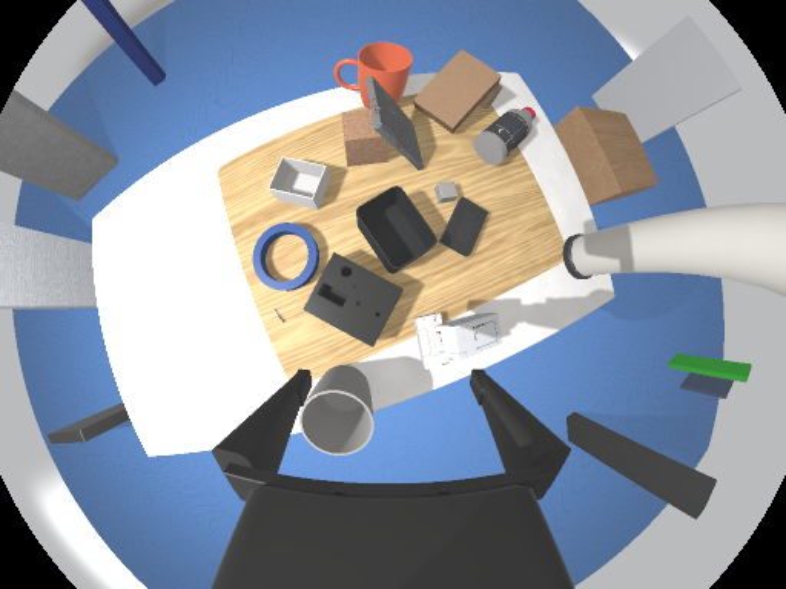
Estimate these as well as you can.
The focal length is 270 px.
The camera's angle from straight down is 6 deg.
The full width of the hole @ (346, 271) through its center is 1.5 cm.
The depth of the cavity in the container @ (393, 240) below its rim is 6.0 cm.
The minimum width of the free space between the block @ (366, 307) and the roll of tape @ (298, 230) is 2.0 cm.
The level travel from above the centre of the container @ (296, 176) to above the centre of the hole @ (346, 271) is 16.2 cm.
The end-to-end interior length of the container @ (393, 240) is 9.6 cm.
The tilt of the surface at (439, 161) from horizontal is 0 deg.
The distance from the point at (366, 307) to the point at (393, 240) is 12.2 cm.
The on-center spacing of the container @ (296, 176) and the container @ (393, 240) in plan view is 16.6 cm.
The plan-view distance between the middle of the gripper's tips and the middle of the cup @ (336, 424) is 10.3 cm.
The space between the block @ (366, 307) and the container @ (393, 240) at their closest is 1.7 cm.
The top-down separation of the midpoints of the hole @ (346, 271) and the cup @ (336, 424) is 17.6 cm.
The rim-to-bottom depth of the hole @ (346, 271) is 2.0 cm.
